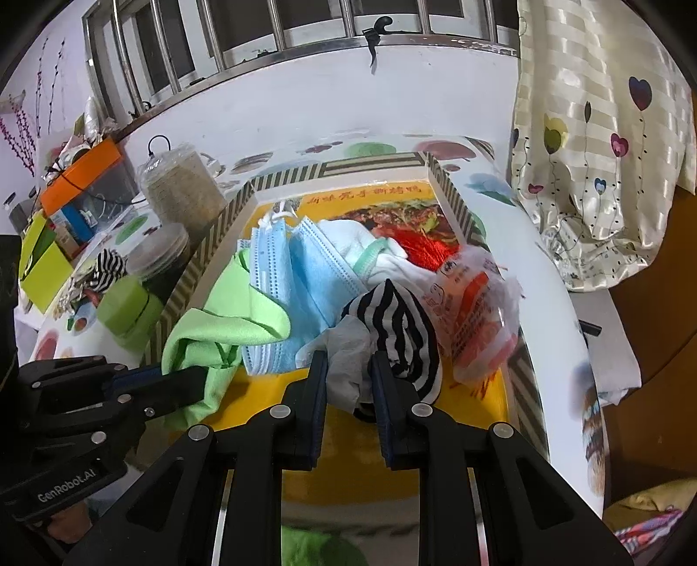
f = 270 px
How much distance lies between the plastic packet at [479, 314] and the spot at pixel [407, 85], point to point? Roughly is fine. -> 49 centimeters.
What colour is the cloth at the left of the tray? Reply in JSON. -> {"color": "green"}
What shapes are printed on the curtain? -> Heart-shaped balloons
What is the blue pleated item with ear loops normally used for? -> Covering the nose and mouth
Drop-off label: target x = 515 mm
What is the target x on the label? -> The target x is 515 mm.
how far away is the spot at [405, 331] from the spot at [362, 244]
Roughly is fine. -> 6 centimeters.
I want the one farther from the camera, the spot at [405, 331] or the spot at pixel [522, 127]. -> The spot at pixel [522, 127].
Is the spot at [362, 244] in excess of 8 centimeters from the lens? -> Yes.
